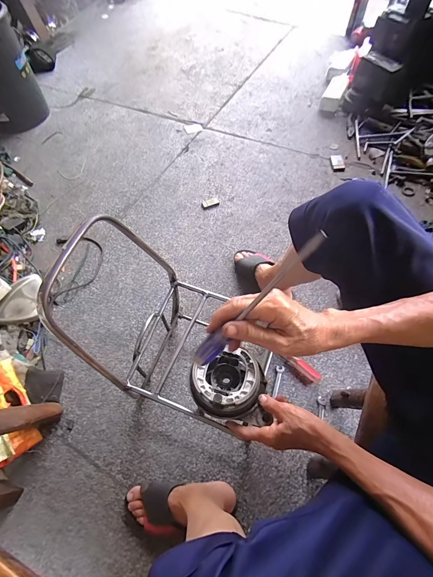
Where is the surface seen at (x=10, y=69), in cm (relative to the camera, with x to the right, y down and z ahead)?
(-86.0, -89.2, 115.9)

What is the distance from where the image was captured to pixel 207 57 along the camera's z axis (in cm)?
158.8

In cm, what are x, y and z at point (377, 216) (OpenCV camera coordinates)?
(19.2, -8.3, 36.0)

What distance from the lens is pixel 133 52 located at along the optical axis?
164.4 cm

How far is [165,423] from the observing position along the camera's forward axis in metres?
0.628

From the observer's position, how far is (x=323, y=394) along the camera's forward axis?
26.29 inches

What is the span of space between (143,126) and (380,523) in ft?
4.882

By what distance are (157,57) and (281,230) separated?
137.9 centimetres

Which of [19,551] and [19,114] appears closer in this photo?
[19,551]

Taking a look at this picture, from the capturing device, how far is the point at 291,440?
0.371 m

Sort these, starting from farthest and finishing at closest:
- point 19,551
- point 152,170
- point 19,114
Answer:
point 19,114, point 152,170, point 19,551

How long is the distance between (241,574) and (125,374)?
563 mm

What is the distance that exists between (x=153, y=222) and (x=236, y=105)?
2.541ft

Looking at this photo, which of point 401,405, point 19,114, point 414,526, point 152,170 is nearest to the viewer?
point 414,526

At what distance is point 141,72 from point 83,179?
84.7cm

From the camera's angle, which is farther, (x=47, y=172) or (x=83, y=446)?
(x=47, y=172)

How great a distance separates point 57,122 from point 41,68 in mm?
620

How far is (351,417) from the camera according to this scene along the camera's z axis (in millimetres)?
642

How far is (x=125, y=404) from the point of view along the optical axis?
64.9cm

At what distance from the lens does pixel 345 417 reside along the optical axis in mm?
642

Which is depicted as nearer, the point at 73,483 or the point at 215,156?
the point at 73,483

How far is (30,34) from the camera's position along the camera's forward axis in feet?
5.379

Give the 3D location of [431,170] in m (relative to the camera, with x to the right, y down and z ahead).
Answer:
(0.742, -0.399, 1.065)
